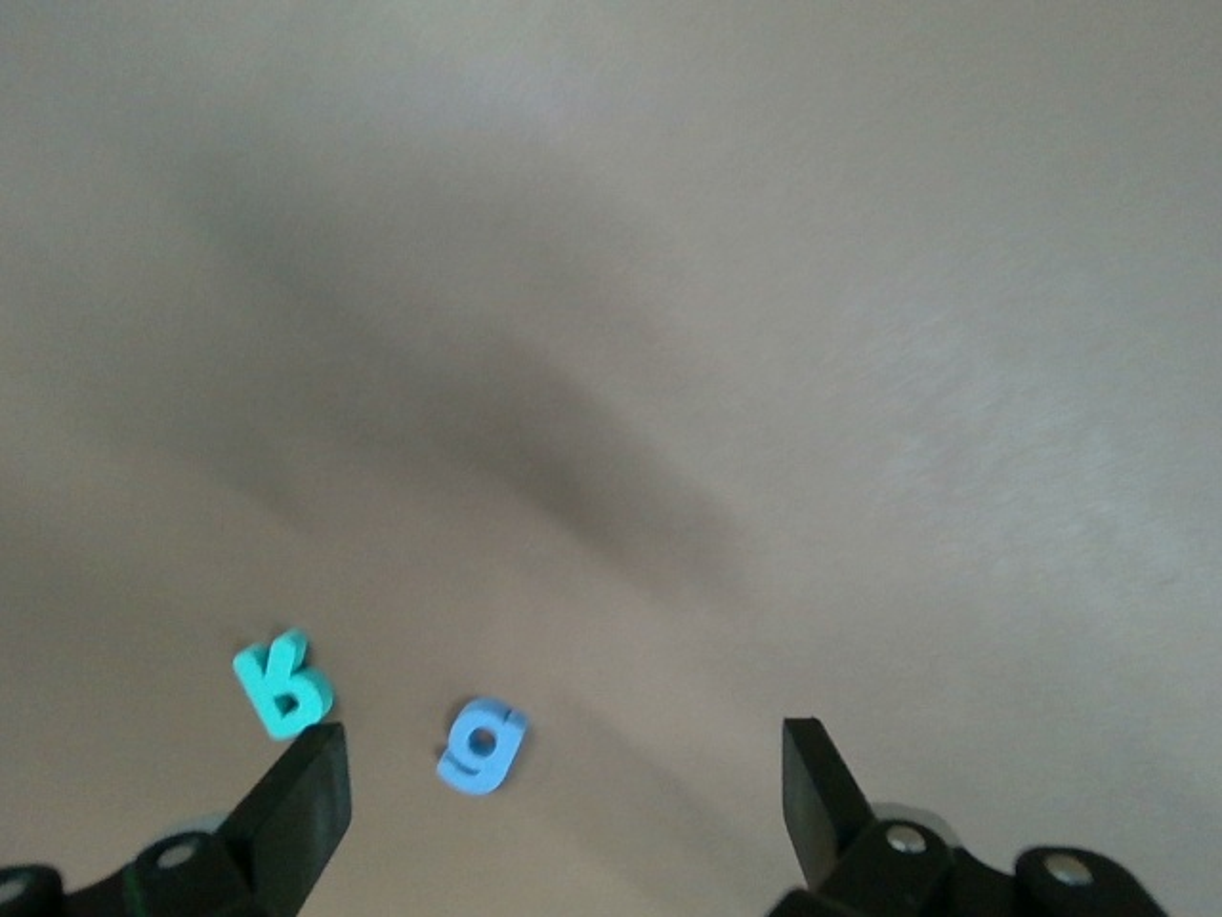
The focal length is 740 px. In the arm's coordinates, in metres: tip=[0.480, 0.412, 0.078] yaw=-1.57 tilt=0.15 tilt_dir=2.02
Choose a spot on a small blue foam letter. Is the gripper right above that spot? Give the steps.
Small blue foam letter: at (489, 730)
Spot straight below the gripper: (613, 596)
Offset right in the picture ≈ -0.044 m
Offset up in the picture ≈ -0.050 m
Picture right, in the arm's axes = (cos(yaw), sin(yaw)) = (cos(-1.57), sin(-1.57)) = (0.001, -1.000)
Picture up, in the arm's axes = (-sin(yaw), cos(yaw)) = (1.000, 0.001)
Move = offset right × picture right + offset up × picture up = -0.044 × (0.001, -1.000) + (-0.050) × (1.000, 0.001) = (-0.050, 0.044) m
New position = tip + move = (0.480, 0.412) + (-0.050, 0.044) = (0.430, 0.456) m
Length of the move = √((-0.050)² + 0.044²) = 0.067 m
Lined up (within 0.02 m)? 0.067 ≥ 0.02, so no
